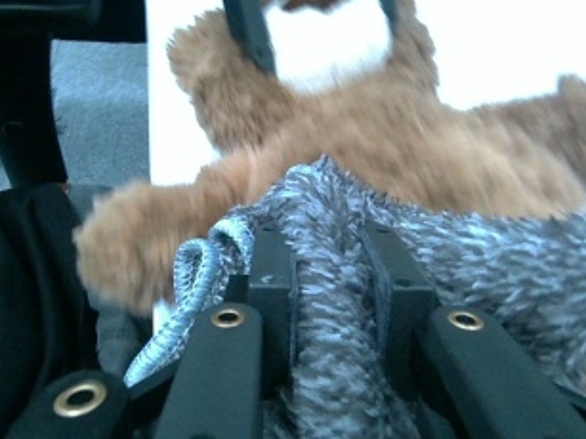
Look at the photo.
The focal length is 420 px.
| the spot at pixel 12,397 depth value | 24.0 cm. |
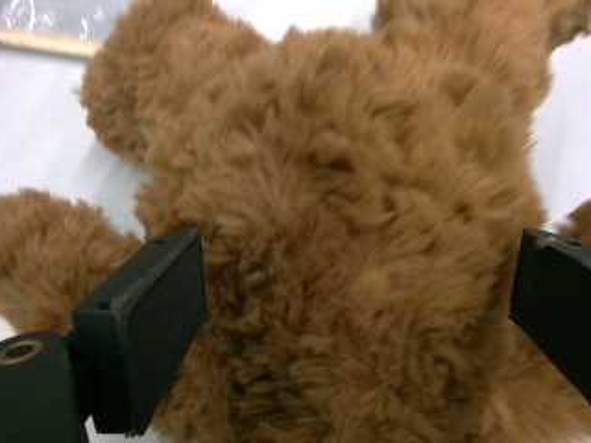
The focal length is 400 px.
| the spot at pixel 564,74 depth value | 22.9 cm. |
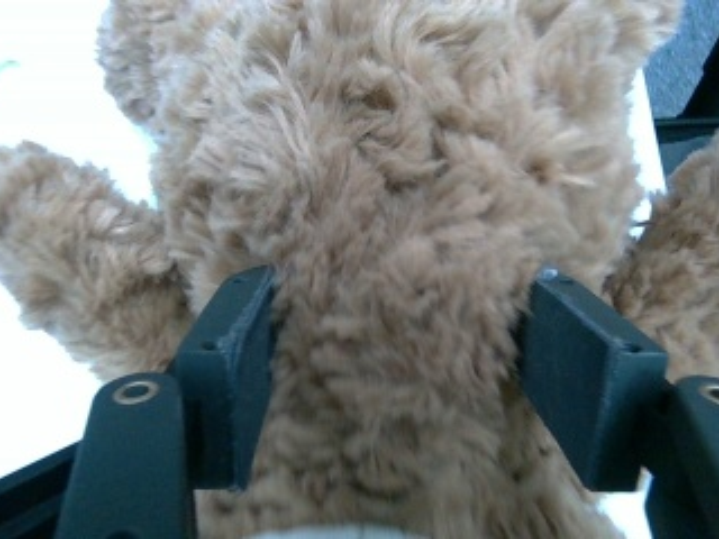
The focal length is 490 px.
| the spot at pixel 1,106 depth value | 24.3 cm. |
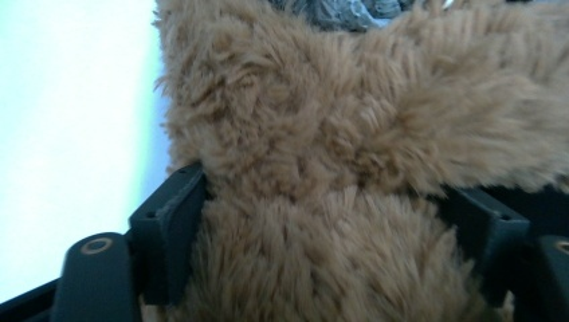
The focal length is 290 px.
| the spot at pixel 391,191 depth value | 8.4 cm. |
